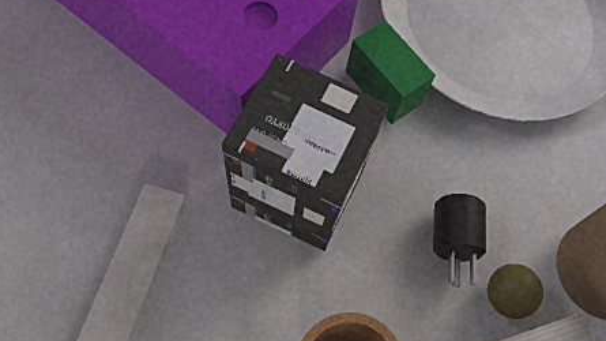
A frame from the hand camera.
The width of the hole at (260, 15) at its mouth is 2.0 centimeters.
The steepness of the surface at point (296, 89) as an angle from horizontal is 0°.
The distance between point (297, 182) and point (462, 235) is 11.2 centimeters.
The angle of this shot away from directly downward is 23°.
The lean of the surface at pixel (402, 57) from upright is 90°.
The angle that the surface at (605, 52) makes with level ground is 22°.
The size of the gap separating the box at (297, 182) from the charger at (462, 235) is 4.7 centimeters.
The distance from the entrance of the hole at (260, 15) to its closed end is 0.4 centimeters.
